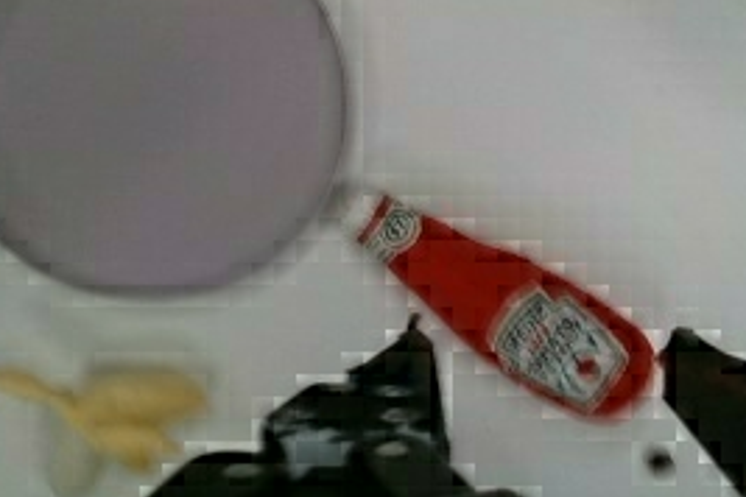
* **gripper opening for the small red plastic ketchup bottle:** 6.0 centimeters
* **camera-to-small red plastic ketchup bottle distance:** 50.5 centimeters
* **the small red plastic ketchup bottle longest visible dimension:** 20.3 centimeters
